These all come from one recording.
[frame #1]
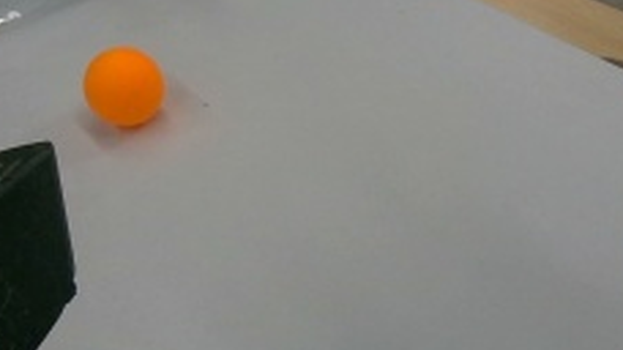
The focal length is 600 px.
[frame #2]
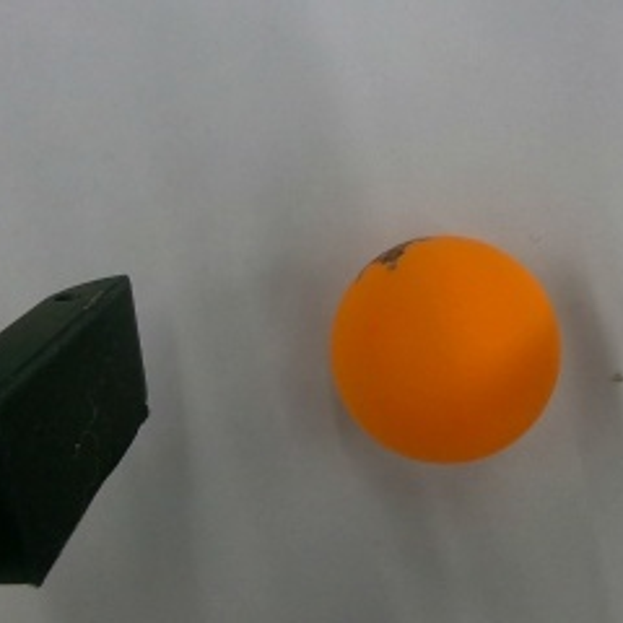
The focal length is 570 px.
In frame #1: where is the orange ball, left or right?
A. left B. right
A. left
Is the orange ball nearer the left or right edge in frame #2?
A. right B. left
A. right
